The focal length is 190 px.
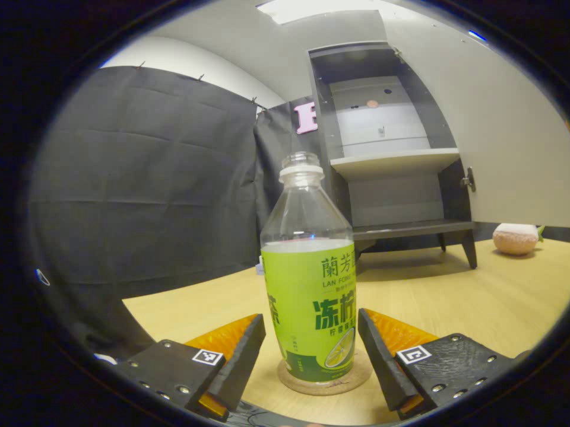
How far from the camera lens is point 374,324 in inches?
3.96

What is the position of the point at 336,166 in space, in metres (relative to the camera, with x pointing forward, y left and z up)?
(0.318, -0.090, 0.094)

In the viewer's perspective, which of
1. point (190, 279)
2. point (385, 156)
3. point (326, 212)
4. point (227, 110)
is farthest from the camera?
point (227, 110)

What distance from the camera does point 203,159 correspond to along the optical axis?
0.66 metres

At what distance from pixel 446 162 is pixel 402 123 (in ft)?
0.68

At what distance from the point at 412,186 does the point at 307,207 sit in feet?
1.33

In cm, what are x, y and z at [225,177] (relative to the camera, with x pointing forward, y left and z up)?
(72.5, 23.9, 16.5)

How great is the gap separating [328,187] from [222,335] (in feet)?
0.90

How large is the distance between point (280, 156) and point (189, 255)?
590mm

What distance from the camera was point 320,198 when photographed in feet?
0.40

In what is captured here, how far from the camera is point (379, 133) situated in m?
0.41

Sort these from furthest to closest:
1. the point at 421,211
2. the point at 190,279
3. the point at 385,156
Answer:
the point at 190,279 → the point at 421,211 → the point at 385,156

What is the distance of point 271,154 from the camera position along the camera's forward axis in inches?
32.28

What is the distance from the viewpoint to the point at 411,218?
0.39 metres

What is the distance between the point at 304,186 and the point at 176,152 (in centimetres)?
66.1

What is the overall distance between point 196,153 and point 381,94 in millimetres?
677

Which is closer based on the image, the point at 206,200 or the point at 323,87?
the point at 323,87

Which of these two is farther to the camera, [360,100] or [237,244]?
[237,244]

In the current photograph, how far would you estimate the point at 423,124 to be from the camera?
351 mm

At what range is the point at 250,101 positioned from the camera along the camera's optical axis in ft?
3.11

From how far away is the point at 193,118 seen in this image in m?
0.64

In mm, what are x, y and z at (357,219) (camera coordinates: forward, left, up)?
(452, -182, -18)

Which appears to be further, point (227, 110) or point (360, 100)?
point (227, 110)
